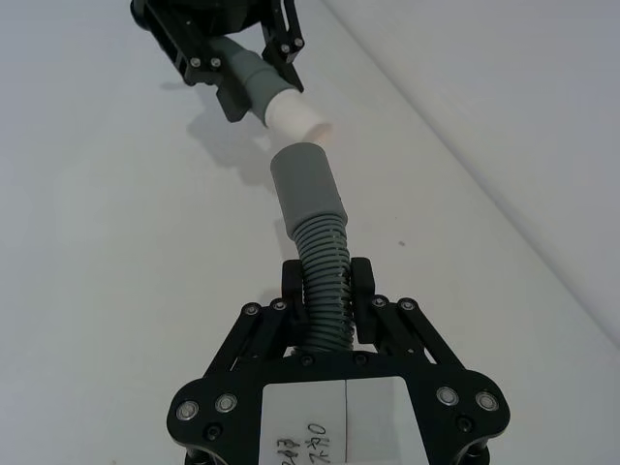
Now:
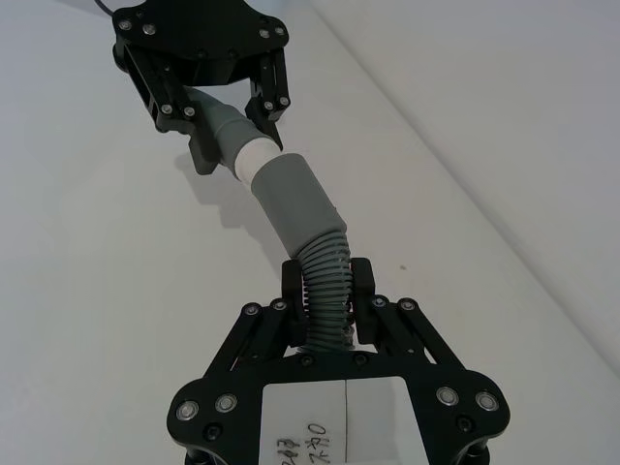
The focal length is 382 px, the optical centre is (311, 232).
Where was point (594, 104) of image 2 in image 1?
[597, 64]
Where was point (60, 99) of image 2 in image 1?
[44, 73]
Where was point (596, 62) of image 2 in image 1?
[600, 18]
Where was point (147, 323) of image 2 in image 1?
[141, 297]
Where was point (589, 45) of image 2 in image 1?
[593, 0]
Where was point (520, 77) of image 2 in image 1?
[520, 39]
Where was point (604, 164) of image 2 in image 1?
[606, 127]
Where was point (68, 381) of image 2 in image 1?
[62, 356]
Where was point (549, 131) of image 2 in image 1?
[550, 95]
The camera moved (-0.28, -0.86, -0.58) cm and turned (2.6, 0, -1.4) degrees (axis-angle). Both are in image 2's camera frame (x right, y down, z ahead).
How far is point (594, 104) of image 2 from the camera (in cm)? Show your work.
In image 1: (597, 64)
Lens distortion: small
Without the rotation = (597, 64) rotated by (-2.6, 0, 1.4) degrees = (596, 91)
Disparity in y = 91 − 104 = -13 px
Pixels from centre = 91 − 232 = -141 px
Depth = (focal length × move down − pixels from centre × move ahead) ÷ disparity = (382 × (-0.86) − (-141) × (-0.58)) ÷ (-13) = (-328.52 − 81.78) ÷ (-13) = -410.3 ÷ (-13) = 31.6 cm
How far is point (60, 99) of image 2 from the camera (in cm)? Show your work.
In image 1: (44, 73)
Lens distortion: small
Without the rotation = (44, 73) rotated by (-2.6, 0, 1.4) degrees = (52, 87)
Disparity in y = 87 − 99 = -12 px
Pixels from centre = 87 − 232 = -145 px
Depth = (focal length × move down − pixels from centre × move ahead) ÷ disparity = (382 × (-0.86) − (-145) × (-0.58)) ÷ (-12) = (-328.52 − 84.1) ÷ (-12) = -412.62 ÷ (-12) = 34.4 cm
